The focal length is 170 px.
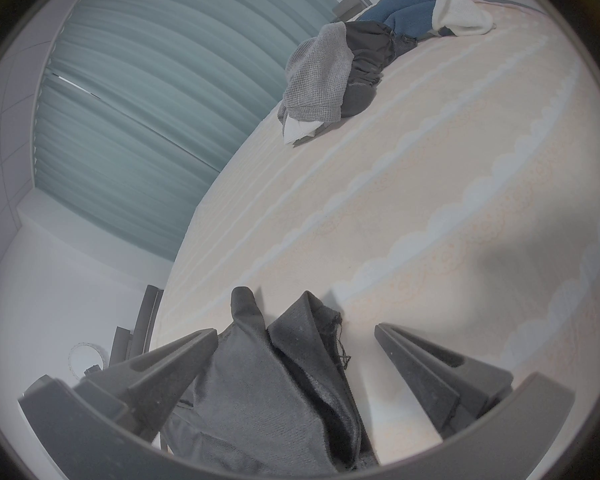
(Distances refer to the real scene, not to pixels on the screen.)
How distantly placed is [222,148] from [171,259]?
186.1cm

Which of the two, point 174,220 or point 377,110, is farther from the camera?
point 174,220

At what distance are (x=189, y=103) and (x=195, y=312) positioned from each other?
1.59m

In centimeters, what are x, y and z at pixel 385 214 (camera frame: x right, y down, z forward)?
(6.2, -1.9, 11.7)

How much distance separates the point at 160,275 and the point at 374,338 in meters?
2.78

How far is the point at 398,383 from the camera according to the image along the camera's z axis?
2.58 inches

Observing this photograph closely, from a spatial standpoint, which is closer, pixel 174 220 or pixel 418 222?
pixel 418 222

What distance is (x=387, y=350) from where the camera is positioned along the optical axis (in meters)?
0.07

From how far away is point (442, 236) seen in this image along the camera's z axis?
8.3 centimetres

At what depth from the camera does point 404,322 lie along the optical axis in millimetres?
80

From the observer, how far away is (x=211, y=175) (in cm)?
152.0

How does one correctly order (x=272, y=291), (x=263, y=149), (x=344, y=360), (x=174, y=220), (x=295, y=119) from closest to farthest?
(x=344, y=360)
(x=272, y=291)
(x=295, y=119)
(x=263, y=149)
(x=174, y=220)

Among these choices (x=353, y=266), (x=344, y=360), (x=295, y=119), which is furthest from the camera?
(x=295, y=119)

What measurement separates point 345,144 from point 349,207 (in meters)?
0.10

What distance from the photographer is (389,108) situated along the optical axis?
16.1 centimetres

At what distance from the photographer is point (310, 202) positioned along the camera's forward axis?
185 mm

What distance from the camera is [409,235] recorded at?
99 millimetres

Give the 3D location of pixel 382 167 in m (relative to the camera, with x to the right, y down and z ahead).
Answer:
(0.072, -0.062, 0.136)

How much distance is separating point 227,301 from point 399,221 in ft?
0.74

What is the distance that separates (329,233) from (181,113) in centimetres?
170.5

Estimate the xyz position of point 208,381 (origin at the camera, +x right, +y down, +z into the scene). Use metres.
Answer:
(-0.106, 0.166, 0.151)

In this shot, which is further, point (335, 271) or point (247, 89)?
point (247, 89)

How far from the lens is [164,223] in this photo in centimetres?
178.3
